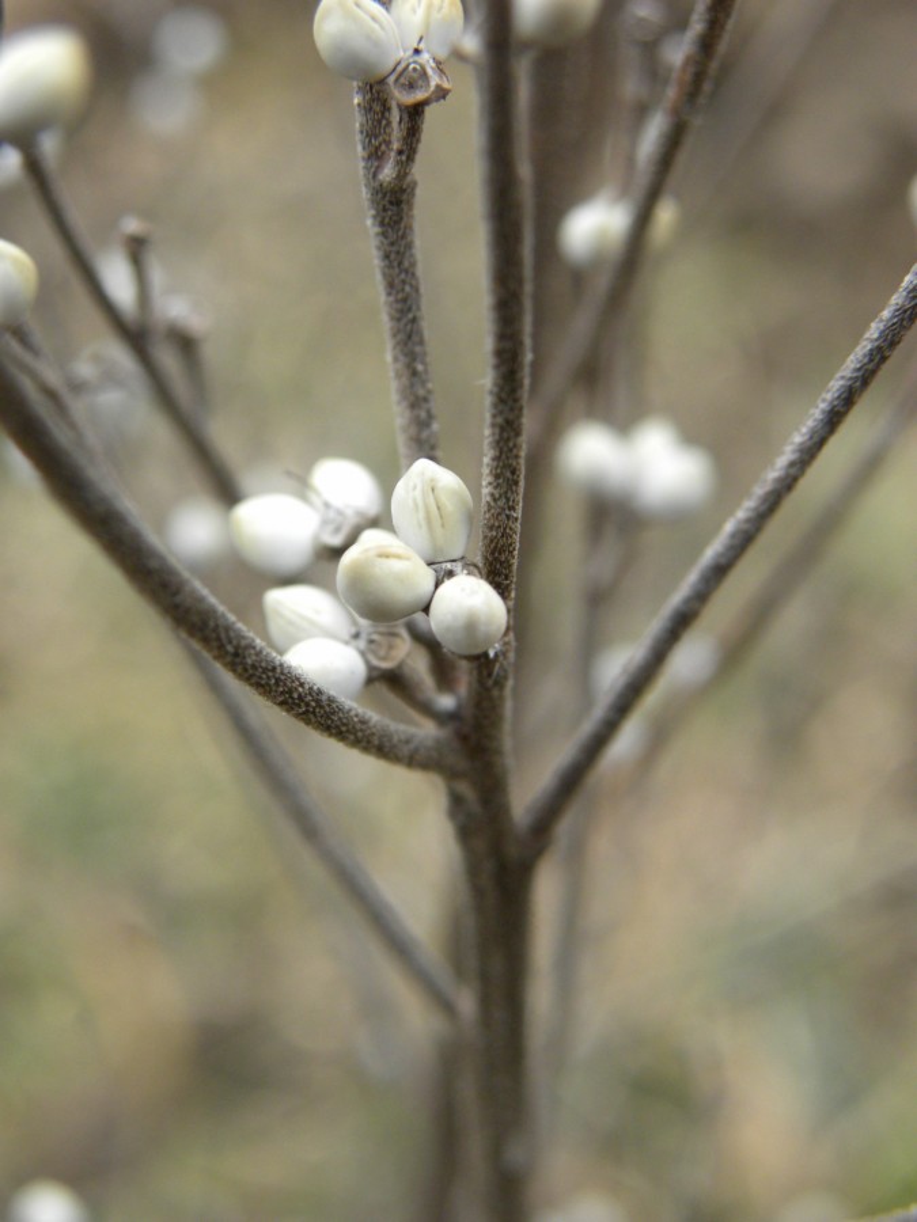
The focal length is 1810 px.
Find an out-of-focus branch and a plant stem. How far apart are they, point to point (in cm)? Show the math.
Out-of-focus branch: pixel (330, 842), depth ≈ 8.1 cm
Plant stem: pixel (398, 260), depth ≈ 5.9 cm
Offset in the image plane ≈ 2.2 cm
Depth offset = 8.1 - 5.9 = 2.2 cm
Distance = √(offset in the image plane² + depth offset²) = √(2.2² + 2.2²) = 3.1 cm
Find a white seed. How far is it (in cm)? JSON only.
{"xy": [432, 511], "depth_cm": 5.8}
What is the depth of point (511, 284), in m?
0.057
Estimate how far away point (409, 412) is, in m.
0.063
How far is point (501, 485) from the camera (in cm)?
5.5
